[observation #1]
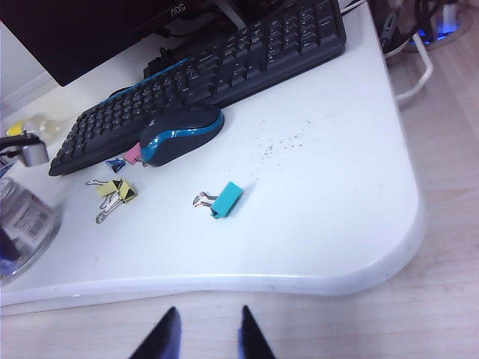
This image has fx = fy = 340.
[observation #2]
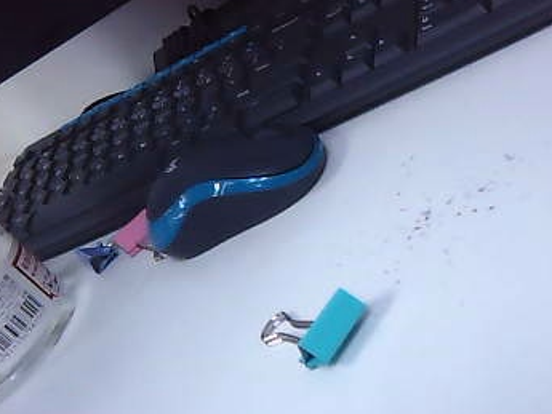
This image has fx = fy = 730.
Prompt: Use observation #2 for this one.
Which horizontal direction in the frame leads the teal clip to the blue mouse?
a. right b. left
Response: b. left

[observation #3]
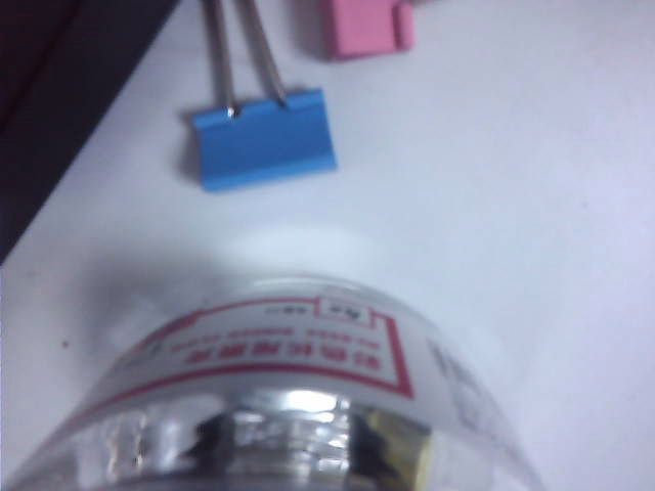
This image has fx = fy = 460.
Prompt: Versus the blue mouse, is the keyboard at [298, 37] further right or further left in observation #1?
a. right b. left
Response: a. right

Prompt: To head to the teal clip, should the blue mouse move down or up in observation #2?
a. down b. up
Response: a. down

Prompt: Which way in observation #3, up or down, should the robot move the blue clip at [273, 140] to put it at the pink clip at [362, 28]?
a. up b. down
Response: a. up

